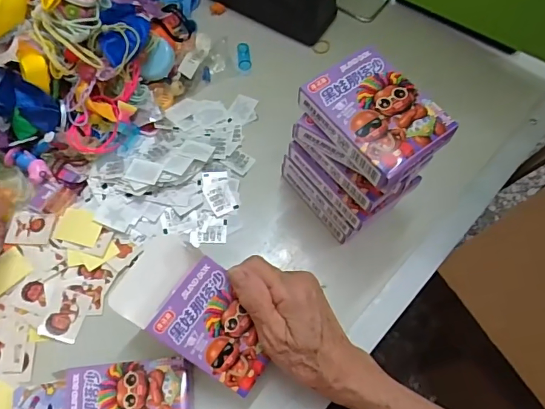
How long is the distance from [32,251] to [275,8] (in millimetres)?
356

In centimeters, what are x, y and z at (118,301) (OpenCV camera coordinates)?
(-10.9, 6.9, 32.1)

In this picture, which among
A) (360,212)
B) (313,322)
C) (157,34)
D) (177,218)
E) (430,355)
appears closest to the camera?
(313,322)

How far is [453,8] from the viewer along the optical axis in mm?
581

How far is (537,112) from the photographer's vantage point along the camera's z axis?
1.555ft

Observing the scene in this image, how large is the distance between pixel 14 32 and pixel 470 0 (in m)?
0.507

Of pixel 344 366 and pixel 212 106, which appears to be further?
pixel 212 106

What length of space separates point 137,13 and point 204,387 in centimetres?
34.6

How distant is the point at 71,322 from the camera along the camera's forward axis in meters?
0.377

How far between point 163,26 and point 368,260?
12.51 inches

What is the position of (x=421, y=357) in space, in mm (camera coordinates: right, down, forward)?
(316, 326, 958)

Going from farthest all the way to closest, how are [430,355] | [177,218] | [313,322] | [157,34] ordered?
1. [430,355]
2. [157,34]
3. [177,218]
4. [313,322]

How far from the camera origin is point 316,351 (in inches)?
12.21

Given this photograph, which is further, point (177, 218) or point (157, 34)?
point (157, 34)

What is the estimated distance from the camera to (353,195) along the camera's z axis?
1.137ft

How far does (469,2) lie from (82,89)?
0.465 metres

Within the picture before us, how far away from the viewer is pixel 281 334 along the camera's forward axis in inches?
12.35

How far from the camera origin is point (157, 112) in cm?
44.1

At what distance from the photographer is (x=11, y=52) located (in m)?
0.396

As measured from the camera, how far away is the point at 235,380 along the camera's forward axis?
0.326 m

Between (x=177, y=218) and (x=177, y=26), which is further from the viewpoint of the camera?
(x=177, y=26)

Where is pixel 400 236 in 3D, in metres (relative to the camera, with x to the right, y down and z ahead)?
(0.117, 0.029, 0.414)

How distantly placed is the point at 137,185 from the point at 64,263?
9.2 centimetres
